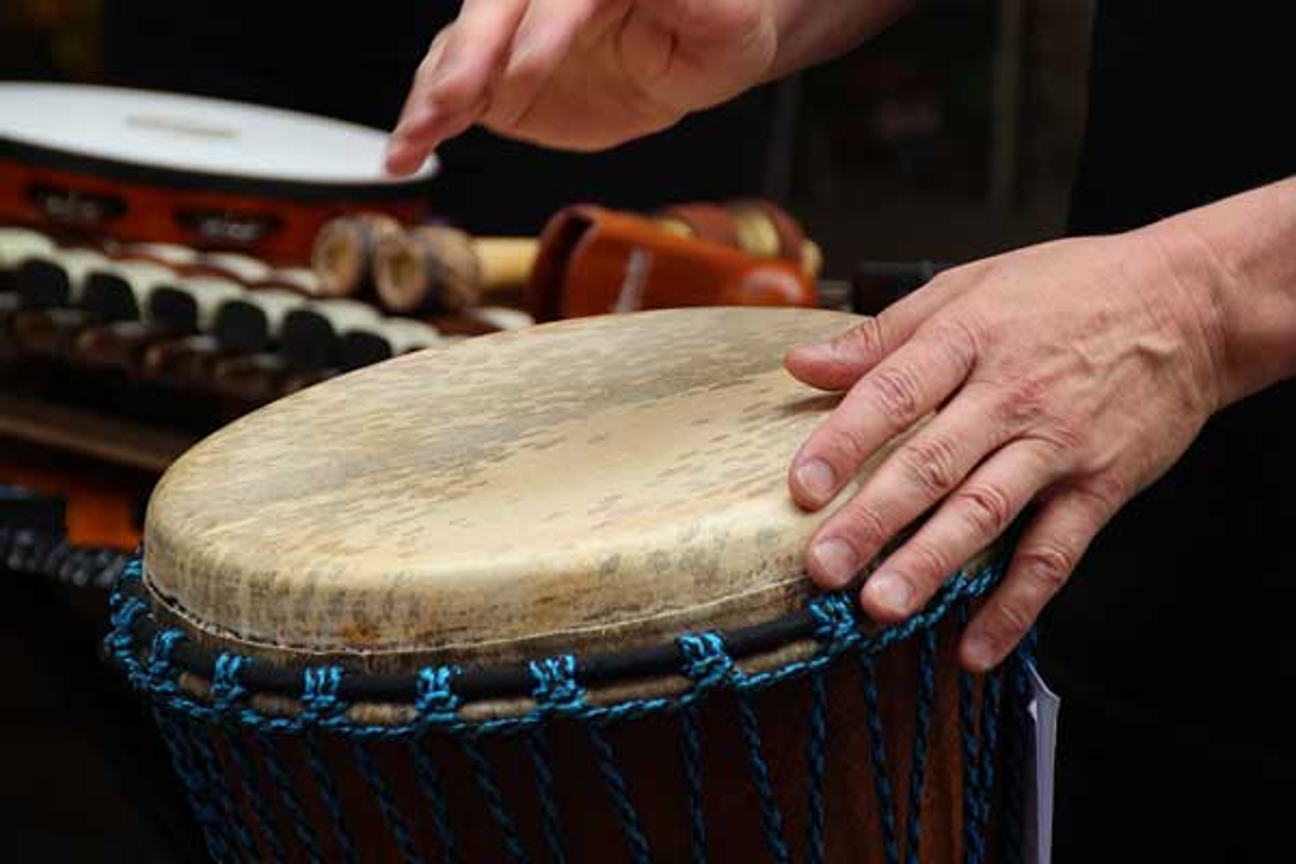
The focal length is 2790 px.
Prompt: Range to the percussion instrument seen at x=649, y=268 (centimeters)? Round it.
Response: About 176 cm.

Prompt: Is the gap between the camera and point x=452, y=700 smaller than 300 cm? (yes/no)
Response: Yes.

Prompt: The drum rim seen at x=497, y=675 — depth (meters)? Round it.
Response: About 1.04 m.

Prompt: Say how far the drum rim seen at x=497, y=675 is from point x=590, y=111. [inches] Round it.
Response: About 17 in.

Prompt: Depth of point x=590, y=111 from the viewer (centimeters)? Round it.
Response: About 139 cm.

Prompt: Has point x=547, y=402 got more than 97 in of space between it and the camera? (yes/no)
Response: No.

